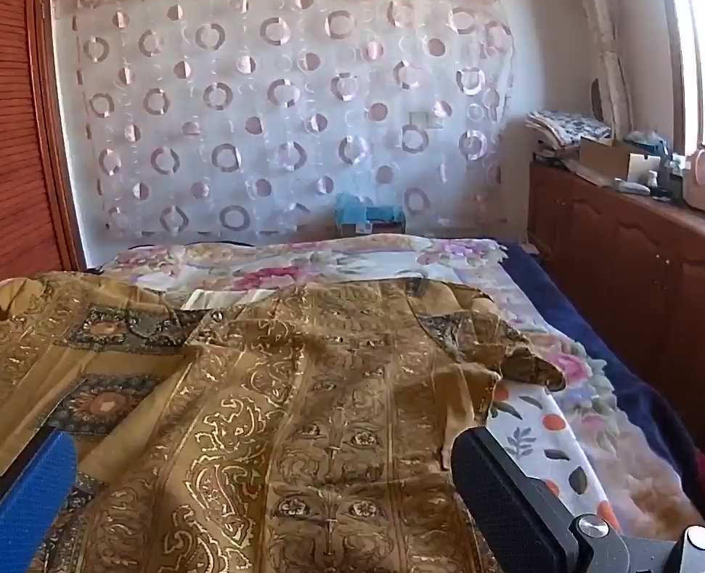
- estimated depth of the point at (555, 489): 27.9 cm
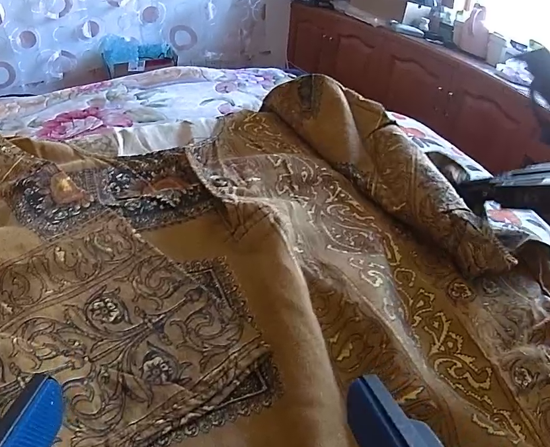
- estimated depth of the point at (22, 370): 14.1 cm
